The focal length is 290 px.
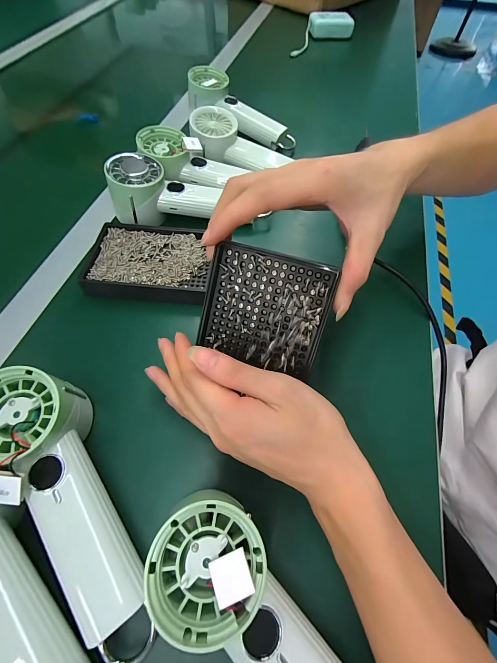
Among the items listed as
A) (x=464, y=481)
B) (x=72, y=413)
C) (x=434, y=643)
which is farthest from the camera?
(x=464, y=481)

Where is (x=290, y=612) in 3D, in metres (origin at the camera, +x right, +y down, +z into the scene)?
(0.024, 0.161, 0.164)

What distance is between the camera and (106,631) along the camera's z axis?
0.541 ft

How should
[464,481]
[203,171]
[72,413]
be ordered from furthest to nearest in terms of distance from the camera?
[203,171]
[464,481]
[72,413]

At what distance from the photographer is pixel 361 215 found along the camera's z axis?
19.9cm

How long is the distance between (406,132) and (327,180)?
44.68 inches

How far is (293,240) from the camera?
24.8 centimetres

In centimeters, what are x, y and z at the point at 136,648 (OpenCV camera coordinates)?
(-6.9, 19.5, 17.7)

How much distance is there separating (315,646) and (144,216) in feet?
1.325

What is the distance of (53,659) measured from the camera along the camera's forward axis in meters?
0.154

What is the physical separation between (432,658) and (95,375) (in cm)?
28.7

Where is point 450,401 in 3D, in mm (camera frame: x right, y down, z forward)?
(248, 86, 351)

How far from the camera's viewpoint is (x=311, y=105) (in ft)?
2.808

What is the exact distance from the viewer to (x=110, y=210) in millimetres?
374

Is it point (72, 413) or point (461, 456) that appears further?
point (461, 456)

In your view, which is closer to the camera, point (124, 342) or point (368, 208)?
point (368, 208)

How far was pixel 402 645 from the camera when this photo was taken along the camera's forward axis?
0.499ft

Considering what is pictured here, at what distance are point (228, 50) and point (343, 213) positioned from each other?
32.91 inches

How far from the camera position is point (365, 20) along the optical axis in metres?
0.736

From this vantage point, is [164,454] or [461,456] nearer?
[164,454]

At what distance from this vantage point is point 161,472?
0.761 ft

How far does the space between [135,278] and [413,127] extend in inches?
46.05

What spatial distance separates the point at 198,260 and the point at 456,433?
13.97 inches
